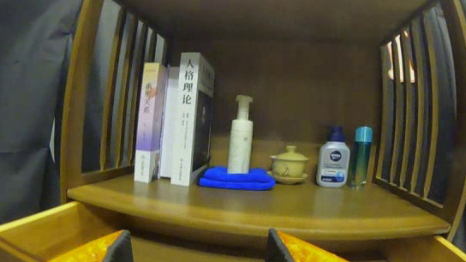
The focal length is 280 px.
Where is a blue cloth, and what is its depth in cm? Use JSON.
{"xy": [255, 180], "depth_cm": 47.6}
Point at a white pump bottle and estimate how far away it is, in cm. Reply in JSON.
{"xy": [240, 124], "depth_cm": 54.7}
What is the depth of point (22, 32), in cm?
79.7
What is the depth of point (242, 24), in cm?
56.7
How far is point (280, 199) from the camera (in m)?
0.42
